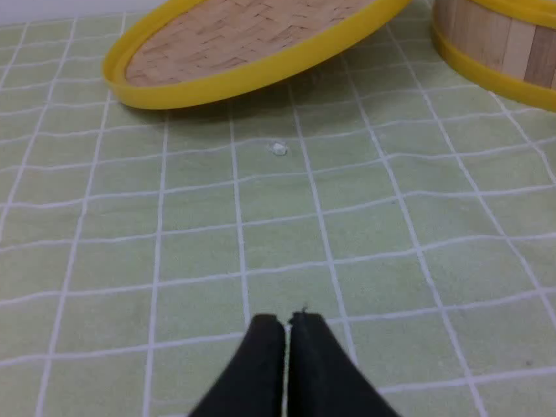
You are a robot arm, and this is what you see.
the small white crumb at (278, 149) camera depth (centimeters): 39
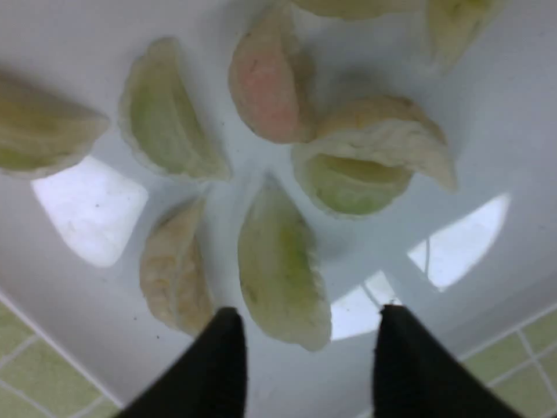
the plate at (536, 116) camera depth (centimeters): 19
